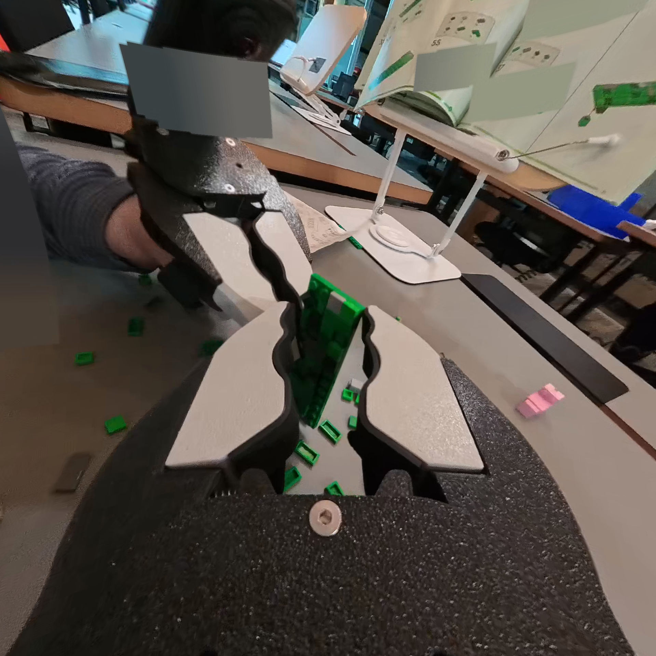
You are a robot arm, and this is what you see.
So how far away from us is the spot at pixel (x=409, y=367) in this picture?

It's roughly 89 millimetres from the lens.

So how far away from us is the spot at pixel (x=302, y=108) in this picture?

It's roughly 1036 millimetres from the lens.

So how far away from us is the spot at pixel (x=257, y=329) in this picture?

It's roughly 106 millimetres from the lens.

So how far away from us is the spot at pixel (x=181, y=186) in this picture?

It's roughly 138 millimetres from the lens.

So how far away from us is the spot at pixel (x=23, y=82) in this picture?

It's roughly 317 millimetres from the lens.

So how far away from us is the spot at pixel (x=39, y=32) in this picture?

It's roughly 547 millimetres from the lens.

